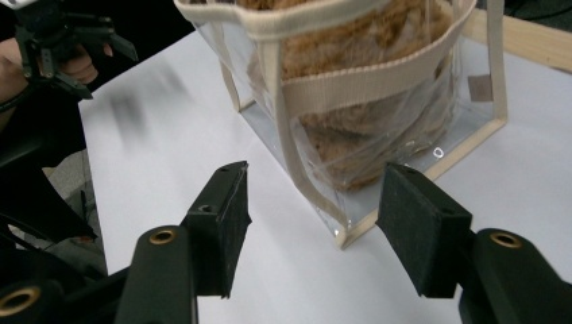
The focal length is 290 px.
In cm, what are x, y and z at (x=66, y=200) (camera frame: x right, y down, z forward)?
(-111.8, 19.6, 148.5)

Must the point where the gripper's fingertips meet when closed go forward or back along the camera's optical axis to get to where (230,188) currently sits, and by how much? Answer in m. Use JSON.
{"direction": "back", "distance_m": 0.028}

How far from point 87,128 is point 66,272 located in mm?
232

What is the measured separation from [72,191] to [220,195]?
6.026ft

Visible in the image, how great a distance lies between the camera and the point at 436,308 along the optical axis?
0.695 feet

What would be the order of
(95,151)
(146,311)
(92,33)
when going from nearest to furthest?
1. (146,311)
2. (92,33)
3. (95,151)

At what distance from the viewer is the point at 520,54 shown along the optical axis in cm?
35.7

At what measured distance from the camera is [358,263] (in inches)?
9.71

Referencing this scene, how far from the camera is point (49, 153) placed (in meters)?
0.47

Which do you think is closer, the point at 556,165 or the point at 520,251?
the point at 520,251

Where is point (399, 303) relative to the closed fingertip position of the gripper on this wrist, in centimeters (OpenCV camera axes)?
(7.8, 10.0, 10.8)

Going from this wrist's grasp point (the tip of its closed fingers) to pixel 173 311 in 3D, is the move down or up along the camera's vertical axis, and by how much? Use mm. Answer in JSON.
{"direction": "down", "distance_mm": 18}

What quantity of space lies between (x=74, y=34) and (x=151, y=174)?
226mm

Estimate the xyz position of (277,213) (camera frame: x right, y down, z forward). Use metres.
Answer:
(-0.009, 0.053, 0.299)

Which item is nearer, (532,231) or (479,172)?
(532,231)

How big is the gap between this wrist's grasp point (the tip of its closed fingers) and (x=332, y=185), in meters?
0.16

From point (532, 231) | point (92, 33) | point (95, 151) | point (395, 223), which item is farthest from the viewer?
point (95, 151)

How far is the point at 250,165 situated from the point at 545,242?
274 millimetres

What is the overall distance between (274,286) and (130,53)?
38.0cm

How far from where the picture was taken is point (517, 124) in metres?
0.27

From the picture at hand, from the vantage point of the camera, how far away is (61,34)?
0.39 m

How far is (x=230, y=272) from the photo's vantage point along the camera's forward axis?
79 mm

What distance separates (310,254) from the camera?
0.26 m

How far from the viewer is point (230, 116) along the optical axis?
1.351 ft

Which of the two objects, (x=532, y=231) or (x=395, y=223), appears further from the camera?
(x=532, y=231)

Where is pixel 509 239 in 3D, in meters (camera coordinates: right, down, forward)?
(0.051, 0.018, 0.066)
